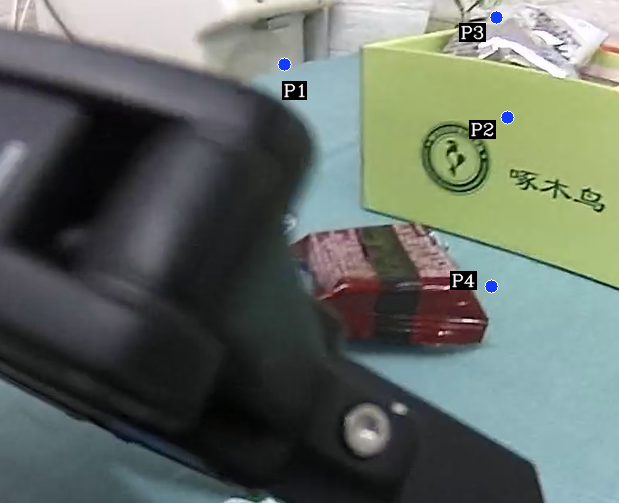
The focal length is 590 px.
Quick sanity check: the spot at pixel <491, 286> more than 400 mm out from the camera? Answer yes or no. No.
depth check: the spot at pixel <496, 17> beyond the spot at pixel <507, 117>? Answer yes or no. Yes.
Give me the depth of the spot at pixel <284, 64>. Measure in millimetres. 871
